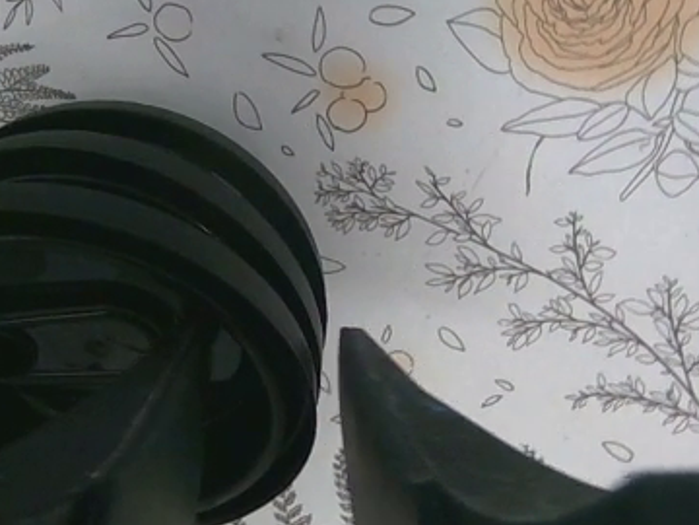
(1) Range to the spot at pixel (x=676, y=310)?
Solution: about 17.8 centimetres
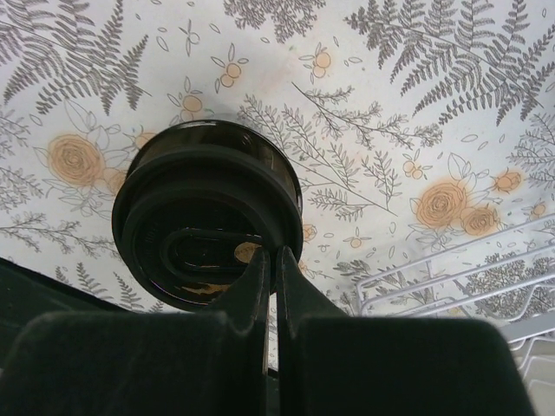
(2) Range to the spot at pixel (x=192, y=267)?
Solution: about 16.5 centimetres
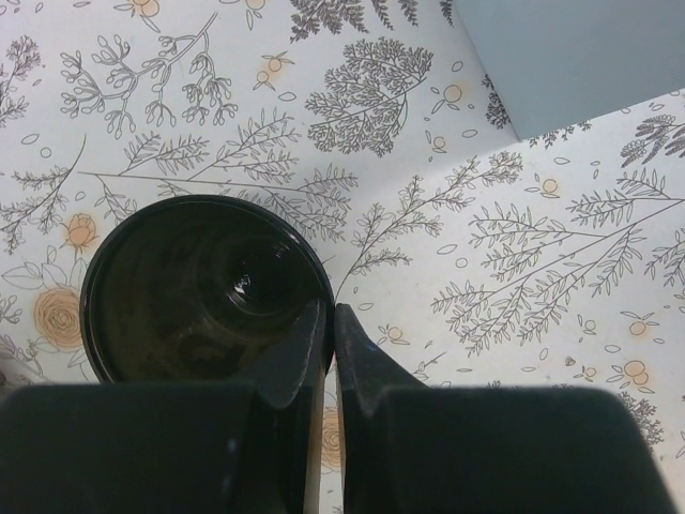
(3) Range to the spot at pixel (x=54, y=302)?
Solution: about 25.3 centimetres
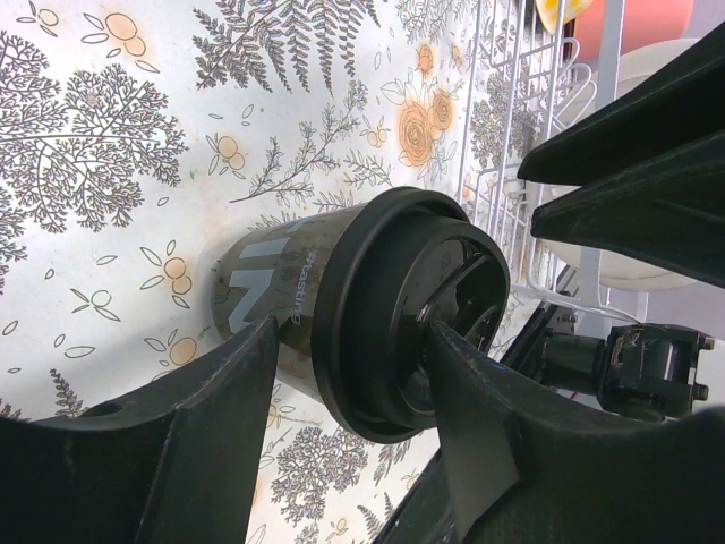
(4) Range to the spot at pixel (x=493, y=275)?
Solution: about 16.2 centimetres
